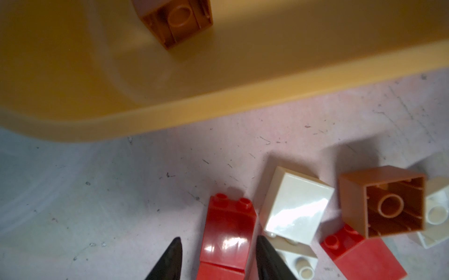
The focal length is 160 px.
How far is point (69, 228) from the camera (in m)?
0.121
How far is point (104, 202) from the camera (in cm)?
11.6
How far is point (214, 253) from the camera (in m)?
0.104
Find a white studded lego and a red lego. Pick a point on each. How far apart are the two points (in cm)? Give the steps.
White studded lego: at (298, 194), depth ~ 9.6 cm
Red lego: at (231, 217), depth ~ 10.0 cm
Gap across the image ~ 4.3 cm
Depth gap = 10.0 - 9.6 = 0.4 cm
Total distance = sqrt(gap across the image**2 + depth gap**2) = sqrt(4.3**2 + 0.4**2) = 4.3 cm
